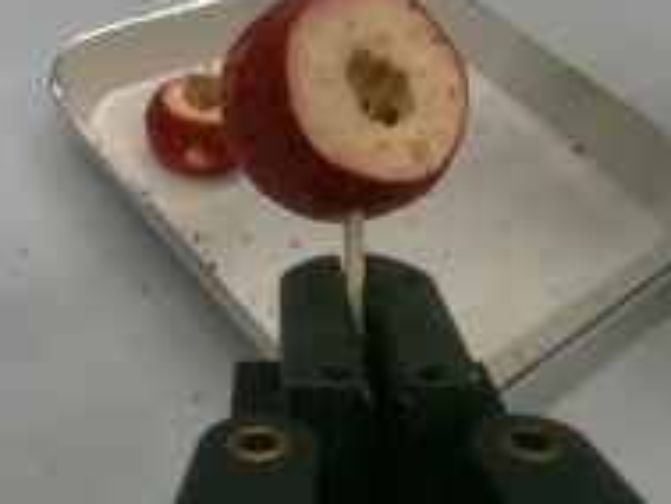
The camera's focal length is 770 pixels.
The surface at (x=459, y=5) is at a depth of 0.27 m.
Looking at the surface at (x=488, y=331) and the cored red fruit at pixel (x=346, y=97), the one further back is the surface at (x=488, y=331).
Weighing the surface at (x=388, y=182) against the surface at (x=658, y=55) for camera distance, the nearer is the surface at (x=388, y=182).
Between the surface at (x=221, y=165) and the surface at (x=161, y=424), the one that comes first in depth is the surface at (x=161, y=424).
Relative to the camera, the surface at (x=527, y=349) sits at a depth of 0.19 m.
